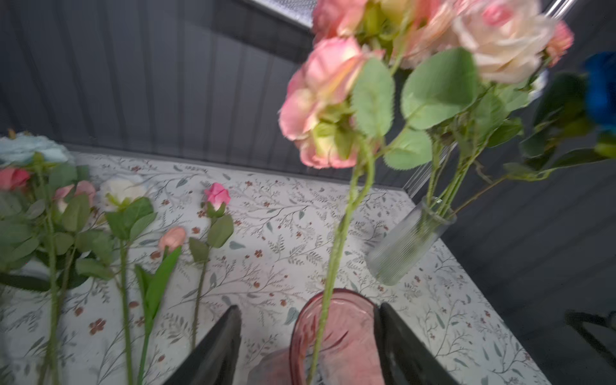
Suppose the stem at pixel (123, 245) gets flicked horizontally so it leaves the picture as soon as possible. Does it go right or left?
=> left
If the arm picks up the pink fabric rose at pixel (217, 194) and sets it down on the stem at pixel (123, 245), is its sideways motion in the image rightward?
=> no
Reading the camera's view from left to right, is the gripper reached after the pink fabric rose at pixel (217, 194)?
=> yes
